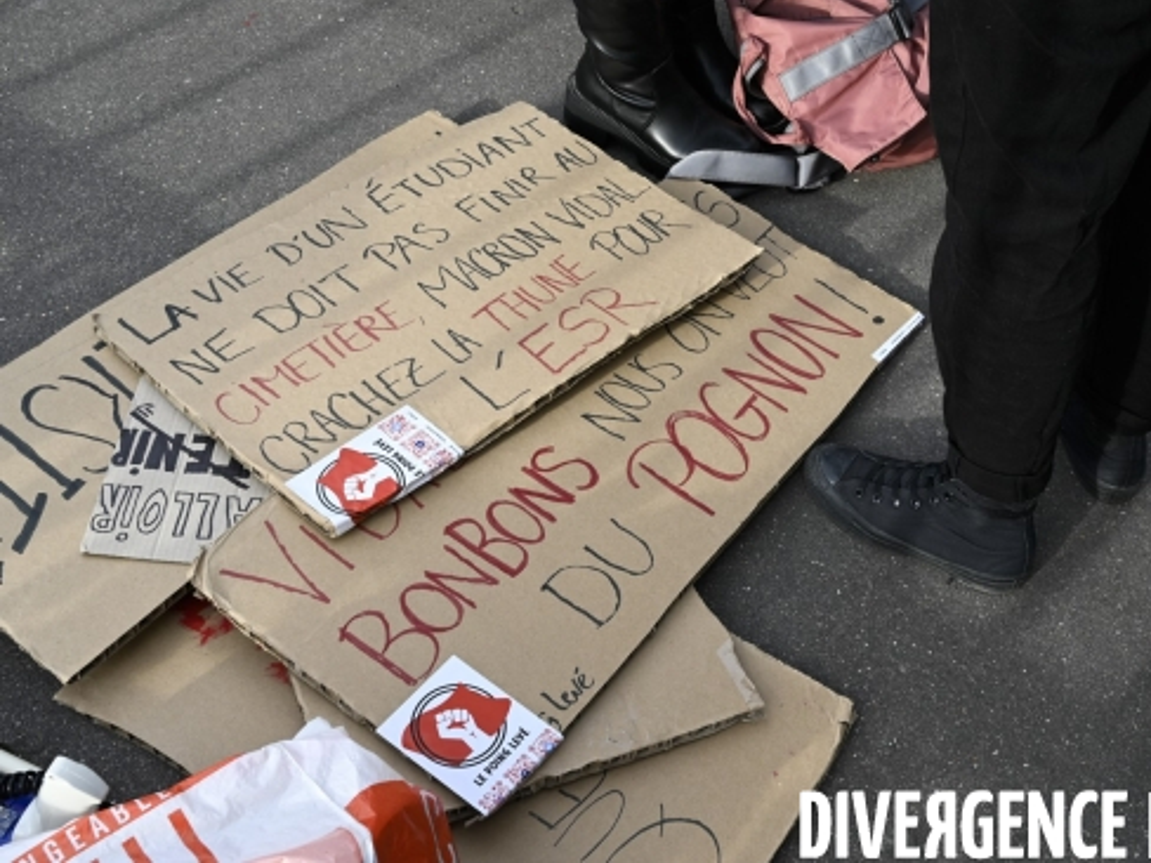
Q1. what is distance of the black sneaker @ x=925, y=515 to the camera
A. 3.28 metres B. 2.03 metres
A1. B. 2.03 metres

Q2. farther from camera: the large cardboard placard @ x=571, y=498 or the pink backpack @ x=824, y=74?
A. the pink backpack B. the large cardboard placard
A2. A. the pink backpack

Q3. Assess if the sneaker sole @ x=902, y=545 is at a larger distance from the camera than the backpack strap @ x=760, y=168.
A. No B. Yes
A3. A. No

Q4. Could you figure out which of pixel x=161, y=236 and the red and white sticker @ x=470, y=736 is farther away?
A. the red and white sticker @ x=470, y=736 B. pixel x=161, y=236
A4. B. pixel x=161, y=236

Q5. Depth-wise, pixel x=383, y=633 or pixel x=638, y=88: which comes first?
A. pixel x=638, y=88 B. pixel x=383, y=633
A5. B. pixel x=383, y=633

Q6. How far is the sneaker sole @ x=902, y=545 located from the backpack strap @ x=760, y=168?
A. 0.61 metres B. 1.09 metres
A6. A. 0.61 metres

Q7. Is distance camera to pixel x=501, y=583 smaller than 0.78 metres?
A. No B. Yes
A7. A. No

Q8. how far between the large cardboard placard @ x=571, y=498 and pixel x=383, y=633
A. 0.73 metres B. 0.25 metres C. 1.24 metres D. 0.43 metres
A8. B. 0.25 metres

